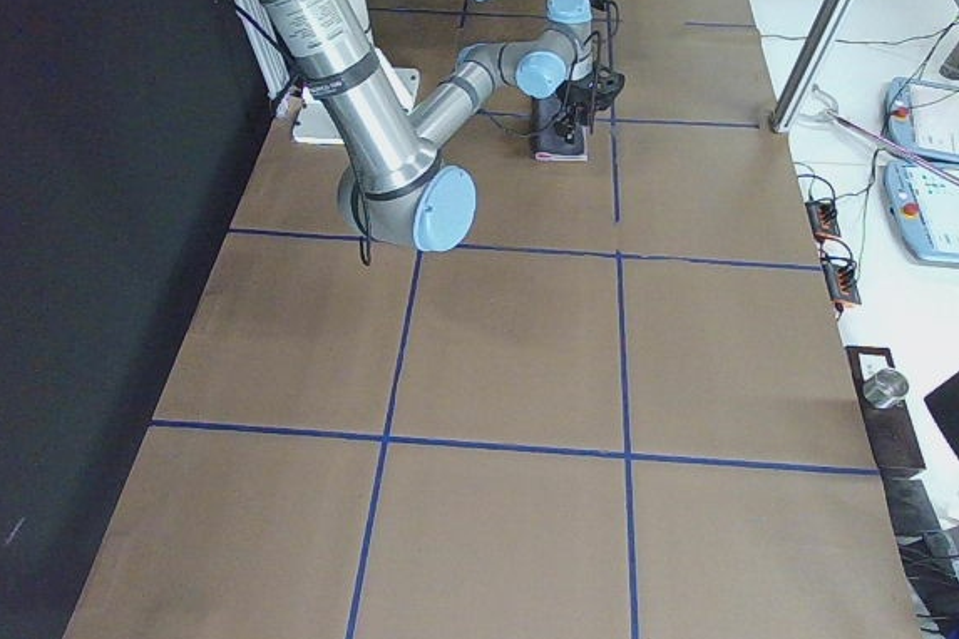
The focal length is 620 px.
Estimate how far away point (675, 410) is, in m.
1.052
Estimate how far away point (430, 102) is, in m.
1.033
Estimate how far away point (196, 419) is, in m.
1.039
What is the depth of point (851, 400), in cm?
105.9
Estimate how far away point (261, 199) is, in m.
1.313
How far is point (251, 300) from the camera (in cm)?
117.7
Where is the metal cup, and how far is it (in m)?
(884, 388), 1.078 m
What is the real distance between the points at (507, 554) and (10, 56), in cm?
94.0
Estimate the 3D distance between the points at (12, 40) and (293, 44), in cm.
40.0
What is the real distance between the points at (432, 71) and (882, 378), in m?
1.189
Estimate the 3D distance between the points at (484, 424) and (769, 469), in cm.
46.4
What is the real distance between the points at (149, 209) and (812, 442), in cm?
122.9
